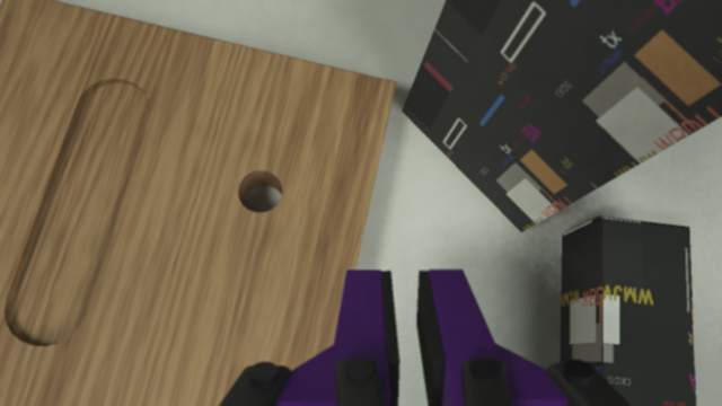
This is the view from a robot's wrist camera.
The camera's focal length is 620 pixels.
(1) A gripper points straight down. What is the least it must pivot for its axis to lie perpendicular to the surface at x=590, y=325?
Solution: About 90 degrees
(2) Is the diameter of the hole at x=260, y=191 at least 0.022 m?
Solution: No
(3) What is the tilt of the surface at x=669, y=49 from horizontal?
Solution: About 90 degrees
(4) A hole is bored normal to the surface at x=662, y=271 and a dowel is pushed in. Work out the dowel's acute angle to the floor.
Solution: About 90 degrees
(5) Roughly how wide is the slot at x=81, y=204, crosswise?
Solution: About 0.021 m
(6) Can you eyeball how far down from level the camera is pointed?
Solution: About 75 degrees
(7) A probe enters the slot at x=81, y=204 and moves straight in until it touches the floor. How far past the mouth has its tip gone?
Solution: About 0.003 m
